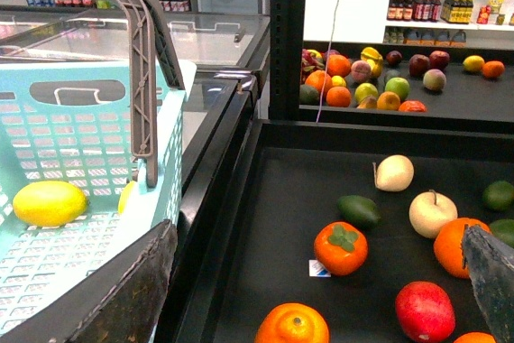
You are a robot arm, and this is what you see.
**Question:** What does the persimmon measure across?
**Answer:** It's about 8.2 cm across.

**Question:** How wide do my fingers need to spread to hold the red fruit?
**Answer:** The red fruit: about 7.5 cm.

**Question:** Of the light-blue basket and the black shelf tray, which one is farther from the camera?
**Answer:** Probably the black shelf tray.

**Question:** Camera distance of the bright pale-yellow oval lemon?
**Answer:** The camera is 43.4 cm from the bright pale-yellow oval lemon.

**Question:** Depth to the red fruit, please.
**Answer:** 47.8 cm or so.

